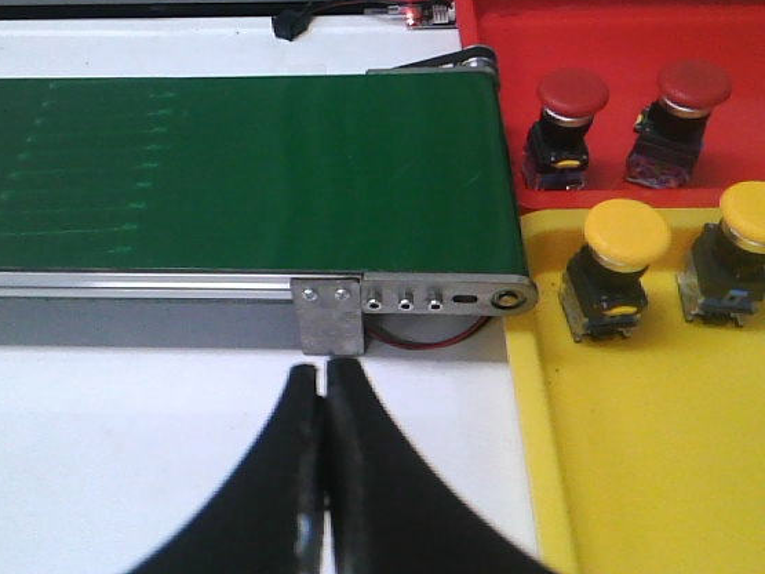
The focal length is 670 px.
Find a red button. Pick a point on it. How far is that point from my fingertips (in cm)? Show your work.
Where the fingertips would meet: pixel (332, 413), depth ~ 11.7 cm
Red button: pixel (569, 91), depth ~ 37.3 cm
Forward = object depth - fingertip depth = 37.3 - 11.7 = 25.6 cm
Right of the fingertips ~ 13.2 cm
Down from the fingertips ~ -10.8 cm
Distance = sqrt(forward**2 + right**2 + down**2) = sqrt(25.6**2 + 13.2**2 + (-10.8)**2) = 30.8 cm
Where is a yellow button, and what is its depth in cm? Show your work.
Location: (625, 231)
Edge pixels: (603, 201), (650, 263)
Apparent span = sqrt((650 - 603)**2 + (263 - 201)**2) = 78 px
Physical span ~ 3.6 cm
Distance from the camera = focal length * physical span / apparent span = 670 * 3.6 / 78 = 30.9 cm
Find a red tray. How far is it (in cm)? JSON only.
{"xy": [619, 20], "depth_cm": 53.8}
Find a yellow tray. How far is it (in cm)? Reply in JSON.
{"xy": [644, 424], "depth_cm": 32.6}
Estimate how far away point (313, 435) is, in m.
0.09
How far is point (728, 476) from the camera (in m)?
0.31
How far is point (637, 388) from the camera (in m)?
0.34
